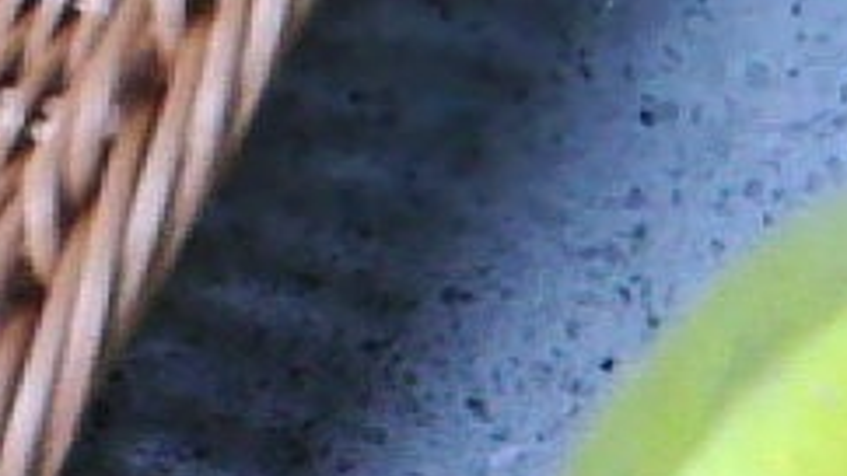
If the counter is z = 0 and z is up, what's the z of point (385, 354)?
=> Relative to the counter, the height of point (385, 354) is 0.0 inches.
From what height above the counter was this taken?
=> The camera is 8.6 inches above the counter.
